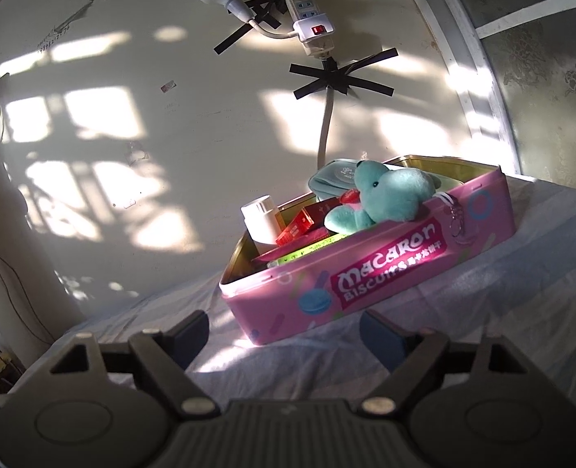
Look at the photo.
### Where along the depth axis is pixel [197, 103], counting from the camera in centimetres?
54.3 cm

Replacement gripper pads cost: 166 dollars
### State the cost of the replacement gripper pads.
The replacement gripper pads cost 166 dollars.

### From where this photo was taken, how far away is the pink biscuit tin at pixel [367, 274] in centimetres?
25.4 cm

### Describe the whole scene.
A pink container with macaron lettering sits on a grey, cloth-like surface, holding a teal soft toy and several other small items. Behind it is a pale wall with patches of sunlight, a power strip and black tape. Dark gripper parts show along the bottom edge.

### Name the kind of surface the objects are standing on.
A grey, cloth-like surface

### how far is it pixel [300, 260] to the pink biscuit tin at pixel [367, 274]
Report lengths in centimetres.
5.9 cm

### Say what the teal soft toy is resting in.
The pink container

